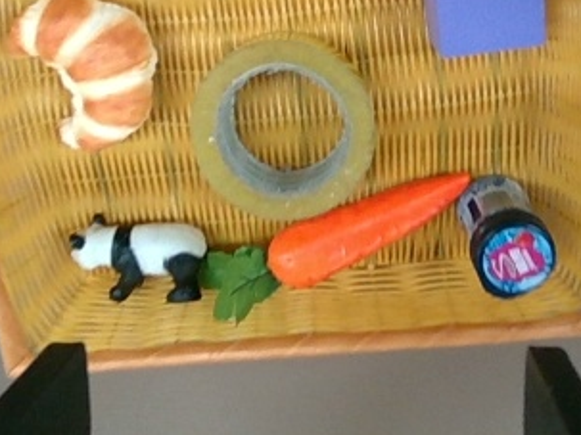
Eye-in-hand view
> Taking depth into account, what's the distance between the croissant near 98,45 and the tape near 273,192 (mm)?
136
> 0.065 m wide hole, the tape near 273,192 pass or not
no
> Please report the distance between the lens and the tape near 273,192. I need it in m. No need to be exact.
0.46
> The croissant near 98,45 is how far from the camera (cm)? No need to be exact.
43
